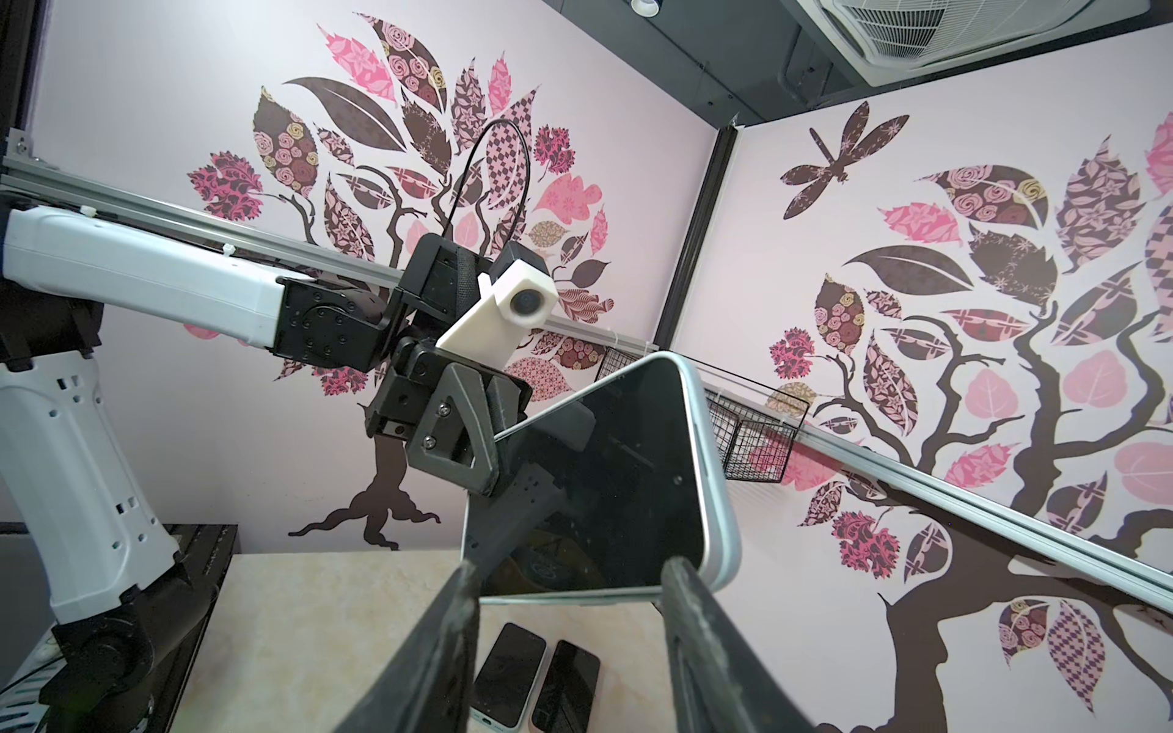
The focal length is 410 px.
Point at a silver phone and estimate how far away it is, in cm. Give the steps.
Pixel: (608, 497)
Edge pixels: (565, 399), (614, 602)
Size in the image = √((614 - 565)² + (602 - 399)²) = 209 px
Real size ≈ 7.7 cm
Distance from the camera = focal length × real size / size in the image = 410 × 7.7 / 209 = 15.1 cm
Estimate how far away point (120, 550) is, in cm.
33.6
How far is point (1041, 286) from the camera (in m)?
0.48
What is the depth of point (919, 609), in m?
0.53
